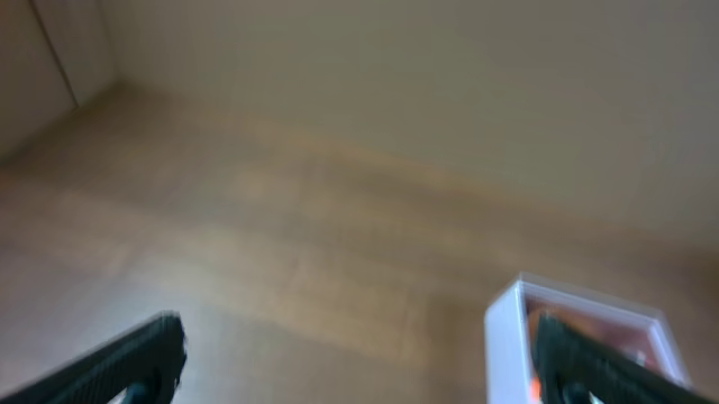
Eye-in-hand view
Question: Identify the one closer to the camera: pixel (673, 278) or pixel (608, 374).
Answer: pixel (608, 374)

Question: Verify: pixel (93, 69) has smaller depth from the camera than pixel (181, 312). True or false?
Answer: false

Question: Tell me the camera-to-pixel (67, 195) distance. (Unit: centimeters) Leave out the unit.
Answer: 52.1

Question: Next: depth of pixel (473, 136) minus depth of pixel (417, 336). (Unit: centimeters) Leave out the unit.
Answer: 16.7

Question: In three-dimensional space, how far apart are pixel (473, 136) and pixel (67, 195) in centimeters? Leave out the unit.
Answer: 65.0

